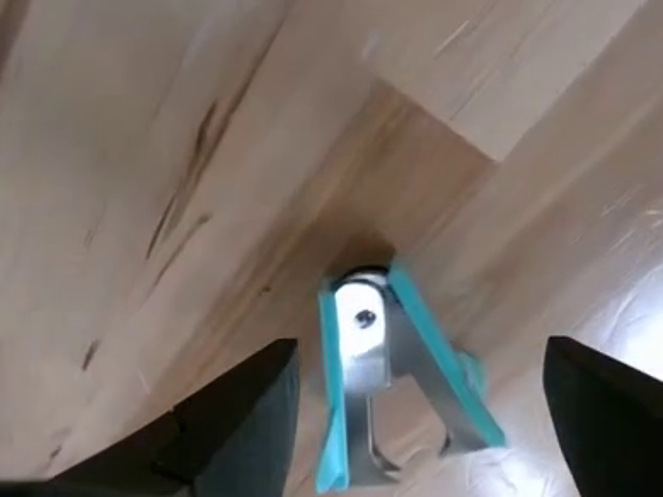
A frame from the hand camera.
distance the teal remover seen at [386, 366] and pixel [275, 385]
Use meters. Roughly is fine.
0.04
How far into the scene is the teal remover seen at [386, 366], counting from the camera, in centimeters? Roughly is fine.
12
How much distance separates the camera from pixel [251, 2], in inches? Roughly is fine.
4
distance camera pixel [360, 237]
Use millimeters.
129
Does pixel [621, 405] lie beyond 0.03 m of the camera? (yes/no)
Yes.
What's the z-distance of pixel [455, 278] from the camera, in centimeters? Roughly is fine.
14
